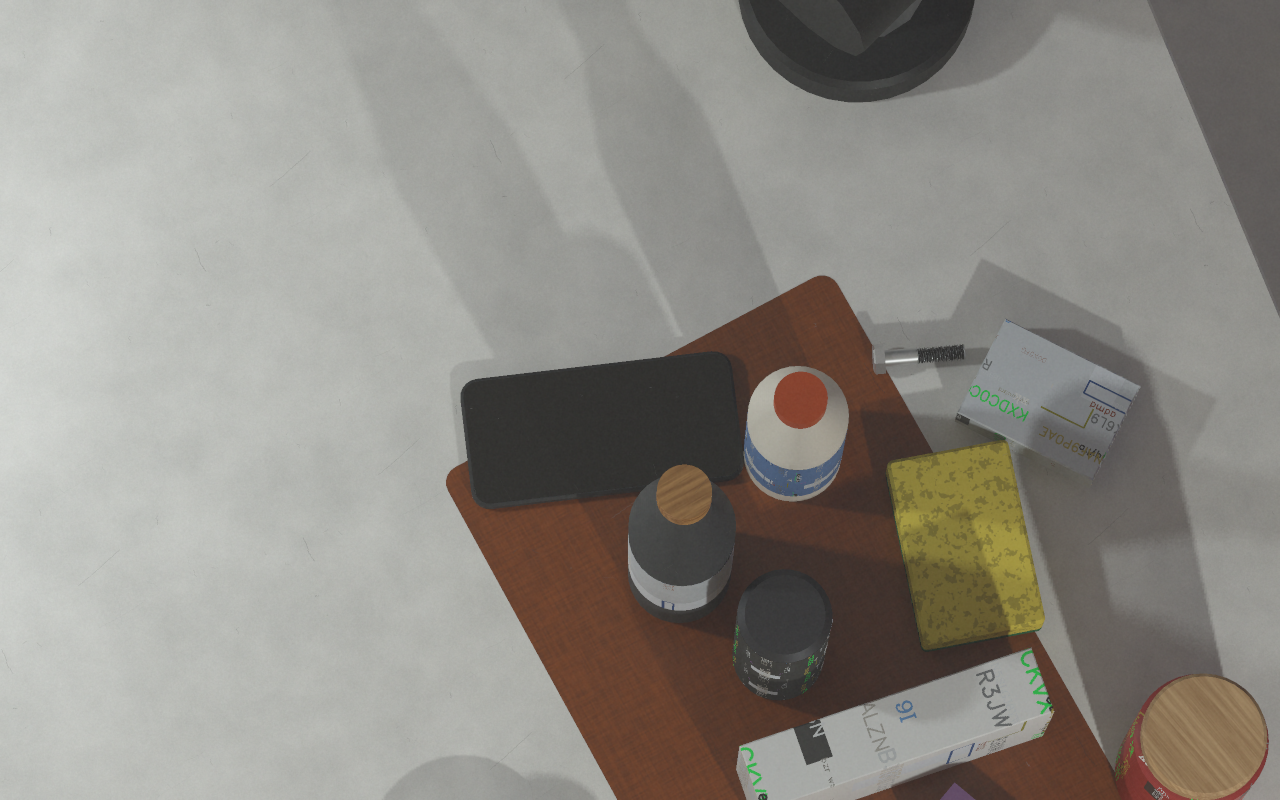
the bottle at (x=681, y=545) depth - 3.03 meters
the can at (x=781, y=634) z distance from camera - 3.06 meters
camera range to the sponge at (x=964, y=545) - 3.18 meters
